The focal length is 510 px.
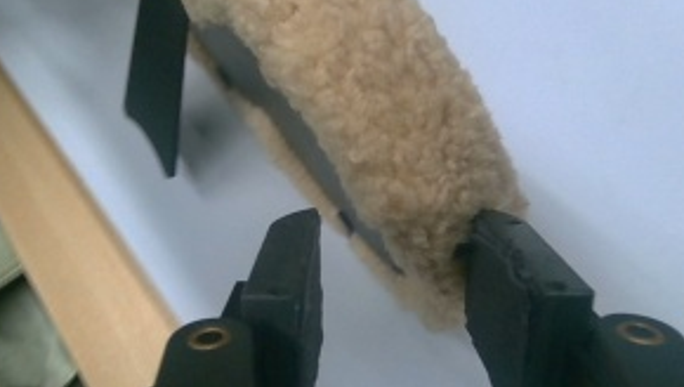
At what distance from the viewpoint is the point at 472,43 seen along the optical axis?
9.47 inches

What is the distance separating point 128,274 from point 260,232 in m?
0.07

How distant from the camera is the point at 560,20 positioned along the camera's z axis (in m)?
0.24

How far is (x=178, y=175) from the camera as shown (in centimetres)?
23.6

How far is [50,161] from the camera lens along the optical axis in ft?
0.86

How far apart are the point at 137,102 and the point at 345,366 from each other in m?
0.14

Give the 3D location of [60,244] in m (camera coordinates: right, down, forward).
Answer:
(-0.136, 0.025, 0.248)

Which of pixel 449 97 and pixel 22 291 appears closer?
pixel 449 97

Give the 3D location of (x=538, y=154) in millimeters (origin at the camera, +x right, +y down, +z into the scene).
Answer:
(81, -16, 209)

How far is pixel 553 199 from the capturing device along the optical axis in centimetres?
20.0

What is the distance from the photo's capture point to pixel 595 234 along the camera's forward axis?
0.19 meters

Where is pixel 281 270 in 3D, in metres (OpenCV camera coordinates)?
(-0.009, 0.012, 0.081)

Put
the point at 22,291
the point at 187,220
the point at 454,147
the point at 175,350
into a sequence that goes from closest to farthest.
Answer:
the point at 175,350 < the point at 454,147 < the point at 187,220 < the point at 22,291

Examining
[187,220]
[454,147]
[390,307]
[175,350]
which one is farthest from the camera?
[187,220]

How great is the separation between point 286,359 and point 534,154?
0.17 m

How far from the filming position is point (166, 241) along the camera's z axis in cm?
22.1

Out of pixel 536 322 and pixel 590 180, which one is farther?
pixel 590 180

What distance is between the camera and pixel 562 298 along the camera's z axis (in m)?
0.07

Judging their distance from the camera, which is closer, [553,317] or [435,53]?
[553,317]

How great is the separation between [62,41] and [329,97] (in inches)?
9.92

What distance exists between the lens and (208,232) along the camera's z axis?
22.0cm

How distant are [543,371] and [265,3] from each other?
0.09 metres

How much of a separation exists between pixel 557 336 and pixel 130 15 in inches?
11.37
